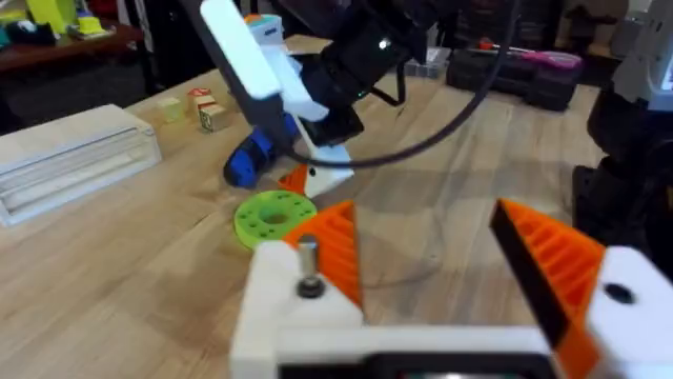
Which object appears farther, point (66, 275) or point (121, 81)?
point (121, 81)

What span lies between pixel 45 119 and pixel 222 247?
2.618m

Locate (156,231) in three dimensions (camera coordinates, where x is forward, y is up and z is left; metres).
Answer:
(0.414, -0.041, 0.192)

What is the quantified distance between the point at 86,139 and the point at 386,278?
39.7cm

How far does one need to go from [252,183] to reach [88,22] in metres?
1.292

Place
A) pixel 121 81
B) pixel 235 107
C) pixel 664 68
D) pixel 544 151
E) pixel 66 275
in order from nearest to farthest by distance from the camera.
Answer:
pixel 664 68, pixel 66 275, pixel 544 151, pixel 235 107, pixel 121 81

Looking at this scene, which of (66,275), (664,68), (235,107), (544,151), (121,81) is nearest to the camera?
(664,68)

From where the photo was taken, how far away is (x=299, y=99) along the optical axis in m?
0.318

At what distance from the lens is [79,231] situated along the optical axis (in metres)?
0.410

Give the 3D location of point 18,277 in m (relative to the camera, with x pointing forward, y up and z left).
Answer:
(0.358, -0.078, 0.295)

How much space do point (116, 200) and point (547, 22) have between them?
64.24 inches

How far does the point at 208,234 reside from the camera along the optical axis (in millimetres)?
413

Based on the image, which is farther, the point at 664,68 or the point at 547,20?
the point at 547,20

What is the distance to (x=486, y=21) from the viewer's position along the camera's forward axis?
4.983ft

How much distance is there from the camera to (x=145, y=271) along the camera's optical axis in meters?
0.368

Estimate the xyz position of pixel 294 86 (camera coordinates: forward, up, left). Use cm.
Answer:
(31.8, 8.8, 3.2)

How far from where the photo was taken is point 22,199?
1.404ft

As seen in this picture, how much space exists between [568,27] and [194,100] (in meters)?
1.593

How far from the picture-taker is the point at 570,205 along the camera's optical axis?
47.4cm

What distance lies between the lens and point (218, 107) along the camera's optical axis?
0.599m

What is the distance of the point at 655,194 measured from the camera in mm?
377

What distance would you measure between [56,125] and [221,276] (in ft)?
1.052
